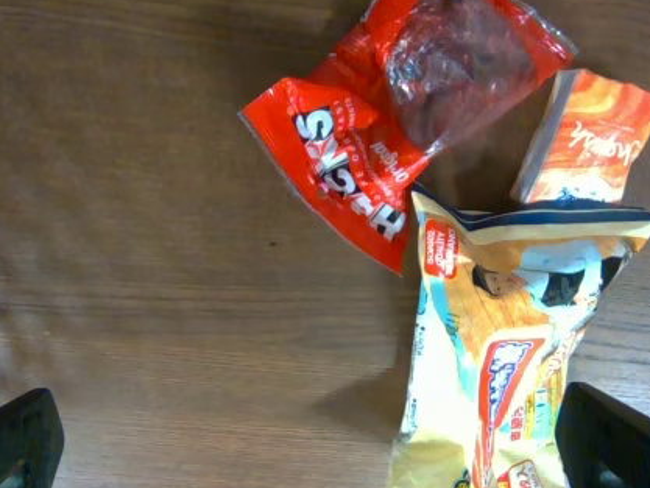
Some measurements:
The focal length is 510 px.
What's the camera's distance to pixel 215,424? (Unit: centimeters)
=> 31.7 centimeters
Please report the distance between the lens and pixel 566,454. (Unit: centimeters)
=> 9.5 centimeters
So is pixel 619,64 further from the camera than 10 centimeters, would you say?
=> Yes
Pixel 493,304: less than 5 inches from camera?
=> No
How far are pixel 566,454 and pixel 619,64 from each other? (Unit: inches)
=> 10.4 inches
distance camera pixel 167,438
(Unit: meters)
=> 0.317 meters
